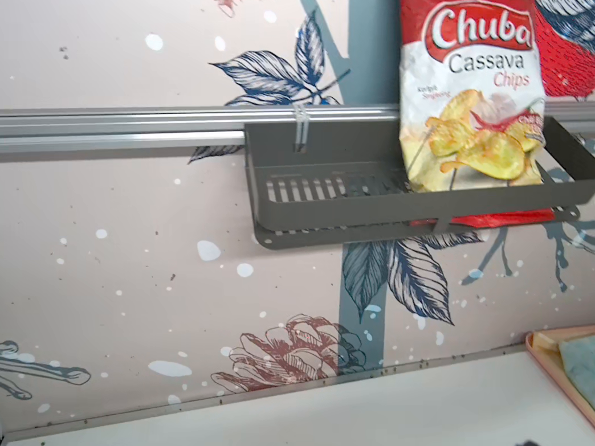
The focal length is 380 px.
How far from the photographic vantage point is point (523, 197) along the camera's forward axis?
40.4 cm

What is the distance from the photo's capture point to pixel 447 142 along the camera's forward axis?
1.427ft

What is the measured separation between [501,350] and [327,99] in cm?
56.7

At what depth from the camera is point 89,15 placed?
1.354ft

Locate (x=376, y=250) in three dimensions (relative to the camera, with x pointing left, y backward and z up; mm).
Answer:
(-127, -609, -43)

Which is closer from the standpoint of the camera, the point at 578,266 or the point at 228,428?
the point at 228,428

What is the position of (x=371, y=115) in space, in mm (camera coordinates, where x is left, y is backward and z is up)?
(-87, -454, 116)

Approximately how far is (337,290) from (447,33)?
369 millimetres

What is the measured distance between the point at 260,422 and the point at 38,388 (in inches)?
13.07

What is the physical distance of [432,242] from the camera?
2.049 ft

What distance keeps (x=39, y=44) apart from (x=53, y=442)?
49.3 centimetres

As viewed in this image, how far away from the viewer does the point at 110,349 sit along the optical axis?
57.3cm

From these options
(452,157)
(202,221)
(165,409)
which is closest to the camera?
(452,157)

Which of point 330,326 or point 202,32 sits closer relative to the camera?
point 202,32

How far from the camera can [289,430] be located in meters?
0.561

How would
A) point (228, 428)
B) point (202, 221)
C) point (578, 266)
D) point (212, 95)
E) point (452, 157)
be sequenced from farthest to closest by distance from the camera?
point (578, 266) → point (228, 428) → point (202, 221) → point (212, 95) → point (452, 157)

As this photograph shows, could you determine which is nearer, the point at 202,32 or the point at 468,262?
the point at 202,32

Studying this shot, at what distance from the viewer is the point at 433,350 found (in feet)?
2.340

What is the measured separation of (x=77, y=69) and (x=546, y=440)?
769 millimetres

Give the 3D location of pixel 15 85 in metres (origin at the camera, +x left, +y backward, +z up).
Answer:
(0.292, -0.419, 0.133)

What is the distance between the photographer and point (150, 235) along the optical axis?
521 millimetres

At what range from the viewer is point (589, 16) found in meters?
0.520

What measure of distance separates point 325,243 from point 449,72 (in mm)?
226
